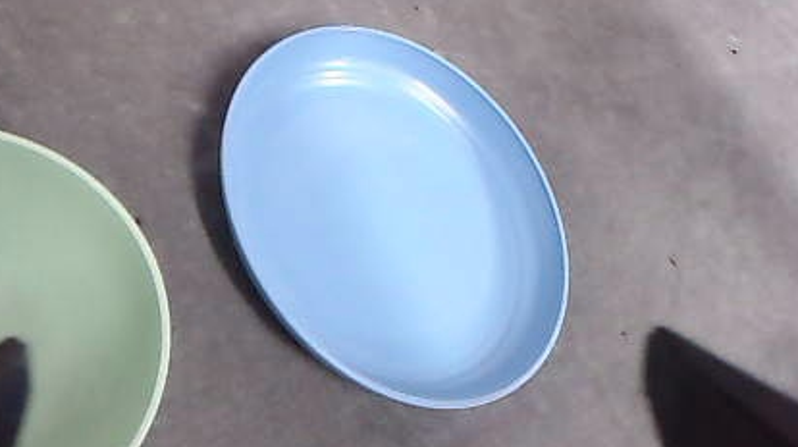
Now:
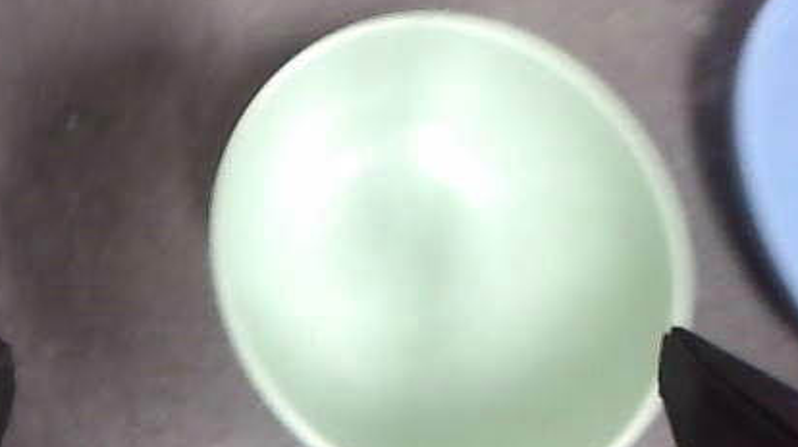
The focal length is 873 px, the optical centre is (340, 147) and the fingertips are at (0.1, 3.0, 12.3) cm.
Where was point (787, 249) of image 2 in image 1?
[266, 286]
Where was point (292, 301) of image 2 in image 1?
out of view
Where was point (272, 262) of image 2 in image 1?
out of view
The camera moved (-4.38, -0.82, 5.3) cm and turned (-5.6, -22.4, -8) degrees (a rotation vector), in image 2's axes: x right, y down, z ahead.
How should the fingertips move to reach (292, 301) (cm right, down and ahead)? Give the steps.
Same point in image 1: out of view, so can't triangulate
Depth ≈ 27.0 cm
Right of the camera = (x − centre x) × depth ÷ focal length = (292 − 340) × 27.0 ÷ 873 = -1.5 cm
Down from the camera = (y − centre y) × depth ÷ focal length = (301 − 147) × 27.0 ÷ 873 = 4.8 cm
Offset = (right, down, depth) − fingertips = (-1.5, 4.8, 27.0) − (0.1, 3.0, 12.3) = (-1.6, 1.8, 14.7) cm
Between the fingers? no
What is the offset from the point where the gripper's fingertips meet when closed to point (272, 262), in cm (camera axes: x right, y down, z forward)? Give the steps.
Same point in image 1: out of view, so can't triangulate
Depth ≈ 26.8 cm
Right of the camera = (x − centre x) × depth ÷ focal length = (272 − 340) × 26.8 ÷ 873 = -2.1 cm
Down from the camera = (y − centre y) × depth ÷ focal length = (262 − 147) × 26.8 ÷ 873 = 3.5 cm
Offset = (right, down, depth) − fingertips = (-2.1, 3.5, 26.8) − (0.1, 3.0, 12.3) = (-2.2, 0.5, 14.5) cm
Between the fingers? no
